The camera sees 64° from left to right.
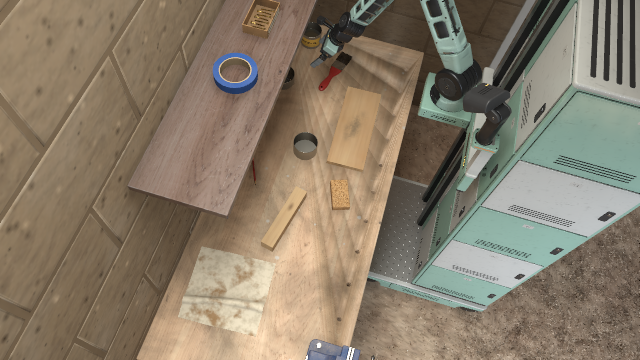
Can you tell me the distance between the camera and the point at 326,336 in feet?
5.298

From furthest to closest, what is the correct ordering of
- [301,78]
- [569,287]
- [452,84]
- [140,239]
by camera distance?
[569,287] → [301,78] → [452,84] → [140,239]

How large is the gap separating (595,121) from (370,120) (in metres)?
0.941

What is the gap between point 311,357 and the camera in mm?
1514

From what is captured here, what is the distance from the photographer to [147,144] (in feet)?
3.925

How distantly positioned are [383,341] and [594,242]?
4.341ft

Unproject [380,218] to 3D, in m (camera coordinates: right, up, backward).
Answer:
(0.216, -0.138, -1.815)

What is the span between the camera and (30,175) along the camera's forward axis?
804mm

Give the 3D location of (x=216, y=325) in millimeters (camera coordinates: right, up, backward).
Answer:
(-327, -460, -1605)

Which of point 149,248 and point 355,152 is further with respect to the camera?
point 355,152

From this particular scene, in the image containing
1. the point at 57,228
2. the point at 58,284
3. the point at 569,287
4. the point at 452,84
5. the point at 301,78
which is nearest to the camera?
the point at 57,228

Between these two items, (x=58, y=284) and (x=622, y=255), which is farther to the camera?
(x=622, y=255)

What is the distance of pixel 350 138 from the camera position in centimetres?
193.7

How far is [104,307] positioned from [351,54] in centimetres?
141.4

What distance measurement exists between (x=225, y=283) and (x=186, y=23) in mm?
846

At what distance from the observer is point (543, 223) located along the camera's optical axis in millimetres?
1598

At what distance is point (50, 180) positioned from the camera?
33.71 inches

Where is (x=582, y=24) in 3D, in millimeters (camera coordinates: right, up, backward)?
(595, 352, -1150)

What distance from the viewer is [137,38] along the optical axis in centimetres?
100.9

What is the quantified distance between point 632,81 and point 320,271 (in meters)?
1.052

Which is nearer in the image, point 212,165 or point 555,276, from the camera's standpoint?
point 212,165

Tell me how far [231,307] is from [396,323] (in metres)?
1.156

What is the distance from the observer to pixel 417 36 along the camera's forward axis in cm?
265.7
